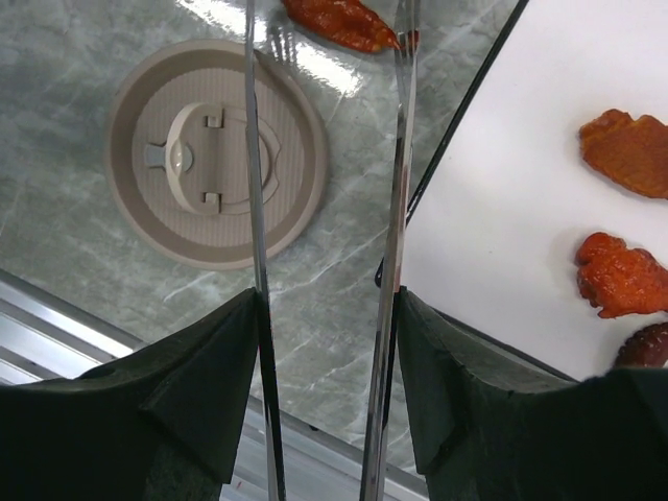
**Question:** Out of the surface at column 394, row 147 and the surface at column 25, row 363, which one is the farther away?
a) the surface at column 25, row 363
b) the surface at column 394, row 147
**Answer:** a

**Question:** Let me know the depth of the surface at column 649, row 165.
a) 4.0 cm
b) 11.4 cm
c) 6.7 cm
d) 19.4 cm
**Answer:** d

**Question:** depth from camera for the surface at column 111, row 164
a) 160.1 cm
b) 81.3 cm
c) 21.0 cm
d) 41.3 cm
**Answer:** c

**Question:** Does the surface at column 117, row 350 lie farther from the camera than the surface at column 353, row 76?
a) No
b) Yes
**Answer:** b

